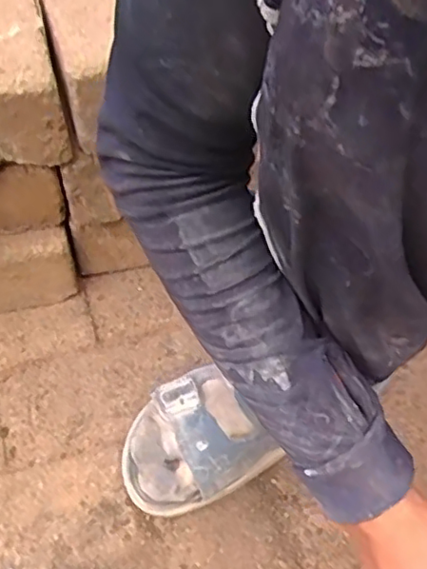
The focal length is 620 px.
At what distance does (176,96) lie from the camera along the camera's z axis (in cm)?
27.9

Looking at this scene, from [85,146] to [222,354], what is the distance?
266mm

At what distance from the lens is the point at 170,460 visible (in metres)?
0.497

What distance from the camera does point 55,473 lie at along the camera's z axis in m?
0.528

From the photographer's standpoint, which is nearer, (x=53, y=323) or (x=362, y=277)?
(x=362, y=277)

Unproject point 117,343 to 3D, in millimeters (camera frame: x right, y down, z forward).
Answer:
(-97, 60, 618)

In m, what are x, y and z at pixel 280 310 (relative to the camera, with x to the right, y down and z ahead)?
(0.035, 0.014, 0.325)

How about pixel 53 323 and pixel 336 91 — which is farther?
pixel 53 323

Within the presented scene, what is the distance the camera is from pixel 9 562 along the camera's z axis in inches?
18.87

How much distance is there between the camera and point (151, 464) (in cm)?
50.0

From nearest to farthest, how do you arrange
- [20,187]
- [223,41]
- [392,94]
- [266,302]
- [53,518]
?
[392,94] < [223,41] < [266,302] < [53,518] < [20,187]

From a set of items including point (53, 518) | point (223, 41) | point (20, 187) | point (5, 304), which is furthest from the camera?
point (5, 304)

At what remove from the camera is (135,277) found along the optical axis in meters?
0.668

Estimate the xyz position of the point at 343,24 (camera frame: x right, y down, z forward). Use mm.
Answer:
(33, -66, 163)

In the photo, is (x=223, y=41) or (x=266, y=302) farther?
(x=266, y=302)

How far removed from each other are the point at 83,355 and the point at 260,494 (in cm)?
21.9

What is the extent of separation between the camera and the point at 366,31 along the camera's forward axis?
159mm

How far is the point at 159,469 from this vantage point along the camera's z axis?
19.49 inches

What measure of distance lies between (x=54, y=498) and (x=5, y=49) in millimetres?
367

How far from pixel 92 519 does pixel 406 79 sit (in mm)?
449

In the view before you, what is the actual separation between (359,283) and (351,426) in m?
0.092

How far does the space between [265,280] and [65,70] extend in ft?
0.880

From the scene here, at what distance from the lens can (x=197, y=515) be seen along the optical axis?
1.662ft
